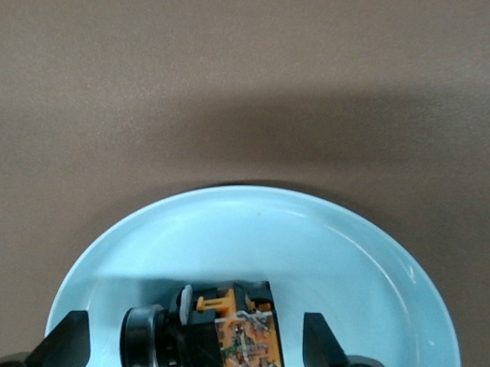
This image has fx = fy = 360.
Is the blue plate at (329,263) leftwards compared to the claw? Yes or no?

No.

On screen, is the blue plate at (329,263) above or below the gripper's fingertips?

Above.

